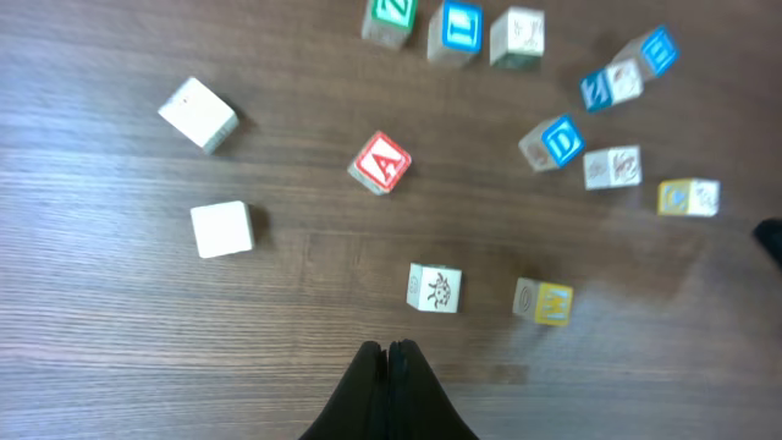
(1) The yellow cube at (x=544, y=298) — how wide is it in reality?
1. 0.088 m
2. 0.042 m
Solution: 2.
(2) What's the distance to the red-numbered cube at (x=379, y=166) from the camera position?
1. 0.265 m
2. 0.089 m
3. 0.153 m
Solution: 1.
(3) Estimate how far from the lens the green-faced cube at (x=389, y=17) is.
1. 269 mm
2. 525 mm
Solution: 1.
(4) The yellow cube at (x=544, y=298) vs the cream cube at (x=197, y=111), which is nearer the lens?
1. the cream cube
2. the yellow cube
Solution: 1.
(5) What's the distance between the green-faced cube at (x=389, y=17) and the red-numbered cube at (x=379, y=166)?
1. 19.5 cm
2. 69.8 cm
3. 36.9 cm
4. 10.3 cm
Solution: 4.
